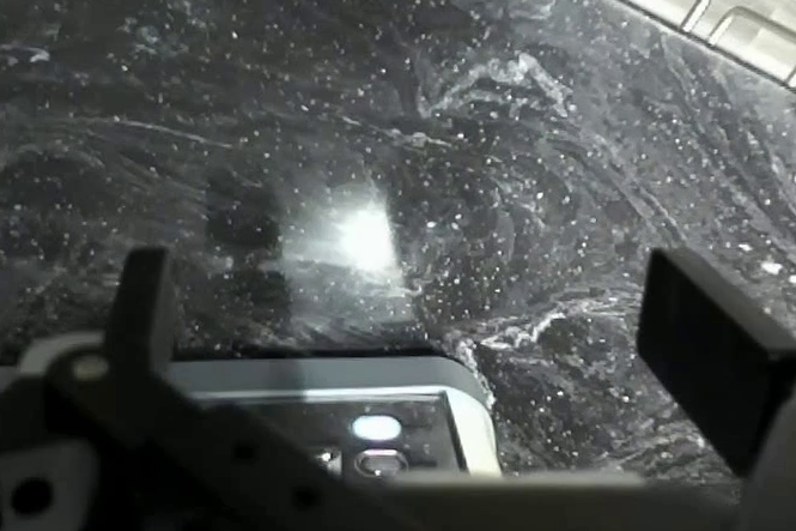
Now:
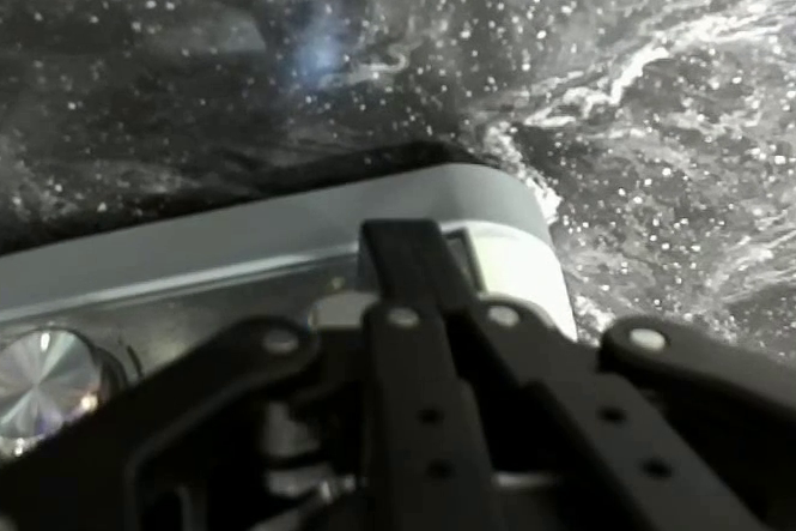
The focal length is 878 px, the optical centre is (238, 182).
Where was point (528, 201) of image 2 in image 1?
[478, 390]
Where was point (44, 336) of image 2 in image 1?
hidden
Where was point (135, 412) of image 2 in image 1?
on the gripper
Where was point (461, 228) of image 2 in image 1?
[440, 394]
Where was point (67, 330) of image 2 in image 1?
hidden
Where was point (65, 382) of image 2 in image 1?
hidden
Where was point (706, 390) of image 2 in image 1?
on the gripper
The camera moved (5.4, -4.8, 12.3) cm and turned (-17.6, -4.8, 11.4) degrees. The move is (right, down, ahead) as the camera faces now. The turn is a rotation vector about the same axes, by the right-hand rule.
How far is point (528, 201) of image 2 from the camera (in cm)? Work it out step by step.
Same point in image 1: (478, 390)
Lens distortion: small
Without the rotation = (478, 390) rotated by (17.6, 4.8, -11.4) degrees = (565, 61)
Shift in y = 61 - 201 = -140 px
Pixels from centre = 61 - 182 = -121 px
Depth = (focal length * move down - pixels from centre * move ahead) / shift = (878 * (-4.8) - (-121) * 12.3) / (-140) = (-4214.4 - (-1488.3)) / (-140) = -2726.1 / (-140) = 19.5 cm
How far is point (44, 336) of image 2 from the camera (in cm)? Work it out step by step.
Same point in image 1: hidden, so can't triangulate
Estimated depth ≈ 18.1 cm
